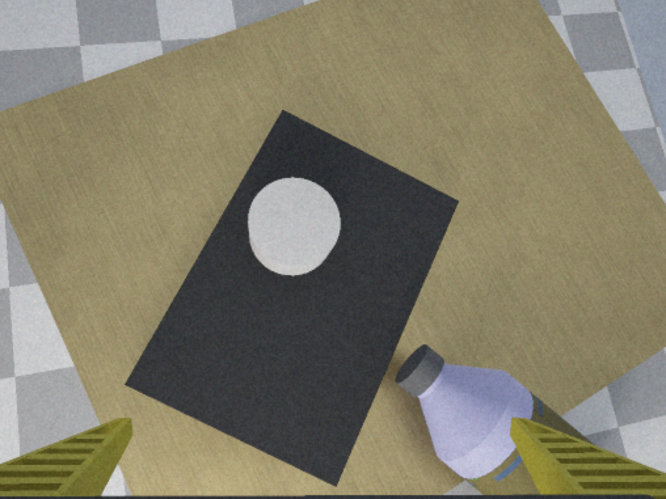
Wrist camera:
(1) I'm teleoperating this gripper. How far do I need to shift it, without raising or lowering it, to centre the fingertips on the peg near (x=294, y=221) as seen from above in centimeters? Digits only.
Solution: 9.7
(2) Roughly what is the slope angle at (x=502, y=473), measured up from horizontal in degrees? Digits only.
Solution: 37
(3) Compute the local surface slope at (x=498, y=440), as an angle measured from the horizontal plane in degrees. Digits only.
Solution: 14
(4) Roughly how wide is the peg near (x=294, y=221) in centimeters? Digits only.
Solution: 5.5
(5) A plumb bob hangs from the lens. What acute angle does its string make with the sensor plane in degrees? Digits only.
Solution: 74
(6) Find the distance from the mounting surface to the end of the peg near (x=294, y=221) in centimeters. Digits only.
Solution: 3.1
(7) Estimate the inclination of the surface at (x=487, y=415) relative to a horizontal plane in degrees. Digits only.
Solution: 33
